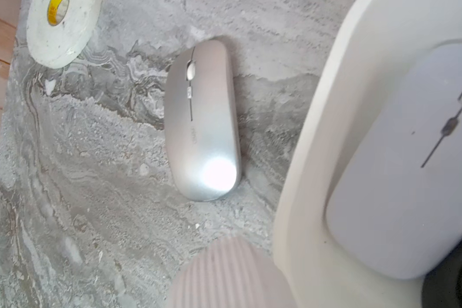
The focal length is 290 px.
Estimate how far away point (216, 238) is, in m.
0.22
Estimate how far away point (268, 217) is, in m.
0.20
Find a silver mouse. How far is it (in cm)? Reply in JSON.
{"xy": [198, 107], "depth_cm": 20.4}
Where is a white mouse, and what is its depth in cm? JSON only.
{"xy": [448, 140], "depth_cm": 12.9}
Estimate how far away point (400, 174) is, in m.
0.14
